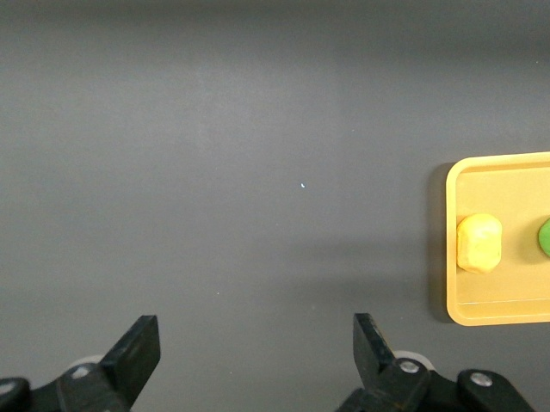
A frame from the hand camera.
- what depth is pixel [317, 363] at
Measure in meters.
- 0.563 m
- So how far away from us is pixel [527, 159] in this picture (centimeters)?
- 48.7 cm
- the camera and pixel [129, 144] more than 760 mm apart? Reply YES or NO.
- NO
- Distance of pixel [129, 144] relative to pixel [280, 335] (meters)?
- 0.398 m
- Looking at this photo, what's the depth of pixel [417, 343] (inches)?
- 21.7 in
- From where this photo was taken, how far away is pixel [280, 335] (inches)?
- 22.0 in
